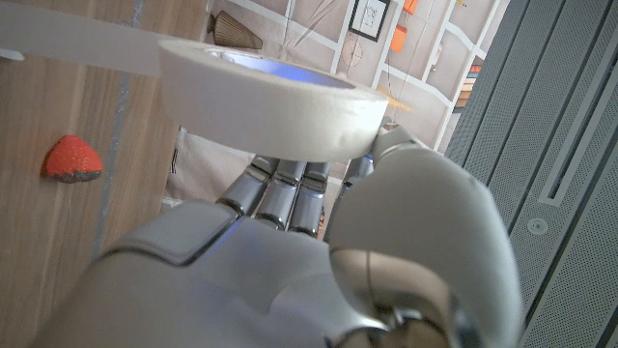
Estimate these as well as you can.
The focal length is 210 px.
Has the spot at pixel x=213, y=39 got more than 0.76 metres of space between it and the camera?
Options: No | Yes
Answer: No
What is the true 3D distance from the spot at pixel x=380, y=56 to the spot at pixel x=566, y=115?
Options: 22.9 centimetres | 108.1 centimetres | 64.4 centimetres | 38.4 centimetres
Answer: 108.1 centimetres
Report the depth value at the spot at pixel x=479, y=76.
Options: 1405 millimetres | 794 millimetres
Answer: 1405 millimetres
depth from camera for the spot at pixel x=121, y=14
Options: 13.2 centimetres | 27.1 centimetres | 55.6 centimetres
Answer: 27.1 centimetres
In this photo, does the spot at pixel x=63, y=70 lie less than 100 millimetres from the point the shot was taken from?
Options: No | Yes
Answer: No
